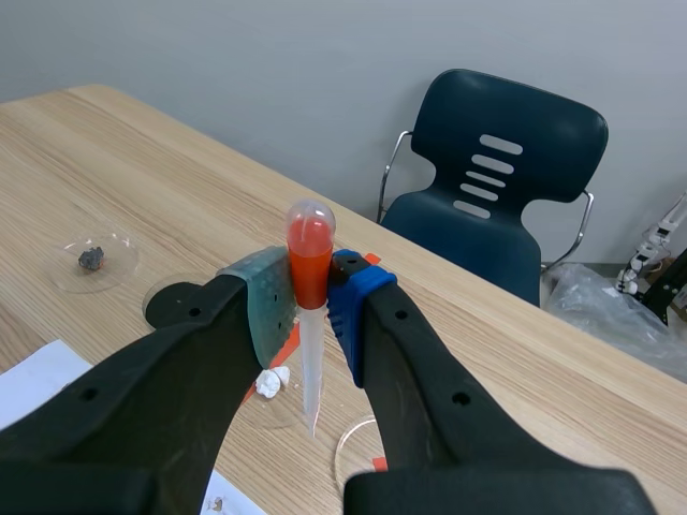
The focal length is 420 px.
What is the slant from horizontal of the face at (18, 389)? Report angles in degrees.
approx. 0°
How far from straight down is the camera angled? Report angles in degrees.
approx. 47°
